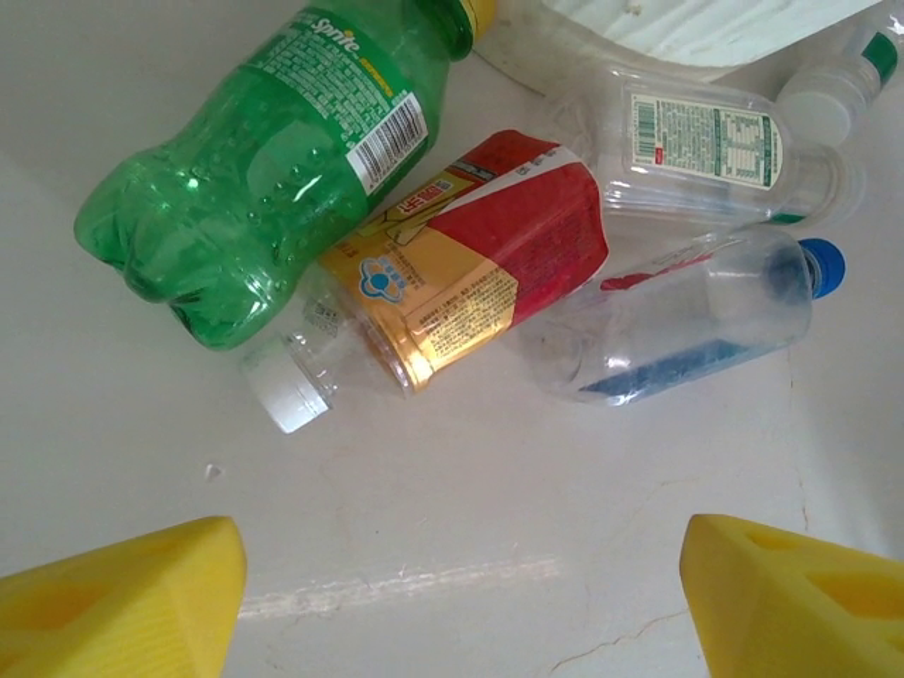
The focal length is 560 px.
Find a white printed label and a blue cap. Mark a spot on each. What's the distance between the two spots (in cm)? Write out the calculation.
White printed label: at (729, 144), depth ~ 21.6 cm
Blue cap: at (827, 264), depth ~ 26.1 cm
Gap across the image ~ 8.0 cm
Depth gap = 26.1 - 21.6 = 4.5 cm
Total distance = sqrt(gap across the image**2 + depth gap**2) = sqrt(8.0**2 + 4.5**2) = 9.2 cm
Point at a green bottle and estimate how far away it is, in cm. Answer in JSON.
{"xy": [212, 219], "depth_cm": 15.3}
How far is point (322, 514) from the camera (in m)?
0.216
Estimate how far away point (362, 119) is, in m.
0.165
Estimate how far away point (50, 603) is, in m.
0.070
